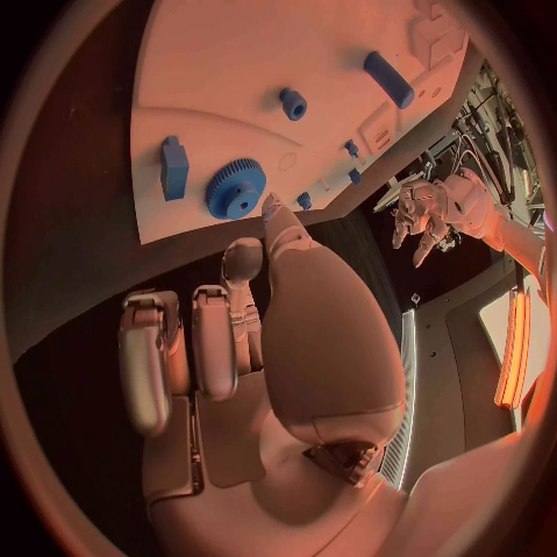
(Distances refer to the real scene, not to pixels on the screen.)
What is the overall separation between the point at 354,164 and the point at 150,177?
30.0 centimetres

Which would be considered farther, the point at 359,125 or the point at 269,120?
the point at 359,125

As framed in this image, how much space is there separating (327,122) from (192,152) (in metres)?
0.12

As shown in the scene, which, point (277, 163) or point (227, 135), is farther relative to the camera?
point (277, 163)

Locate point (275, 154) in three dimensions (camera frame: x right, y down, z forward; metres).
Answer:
(-0.003, -0.094, 0.131)

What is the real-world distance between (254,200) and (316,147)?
0.09 meters

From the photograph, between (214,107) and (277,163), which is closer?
(214,107)

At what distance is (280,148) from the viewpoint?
0.13 m

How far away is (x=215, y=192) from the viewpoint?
11.5 cm

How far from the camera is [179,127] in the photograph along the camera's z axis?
0.06 metres

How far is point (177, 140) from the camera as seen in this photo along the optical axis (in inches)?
2.53

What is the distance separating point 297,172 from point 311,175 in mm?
34

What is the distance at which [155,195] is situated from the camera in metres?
0.09

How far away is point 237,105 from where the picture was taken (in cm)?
7.0

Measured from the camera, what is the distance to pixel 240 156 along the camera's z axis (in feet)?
0.36

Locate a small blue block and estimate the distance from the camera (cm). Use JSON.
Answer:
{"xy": [176, 166], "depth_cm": 6.0}

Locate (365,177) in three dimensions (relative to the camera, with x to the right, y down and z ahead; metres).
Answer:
(0.233, -0.215, 0.350)

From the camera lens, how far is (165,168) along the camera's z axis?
5.9cm
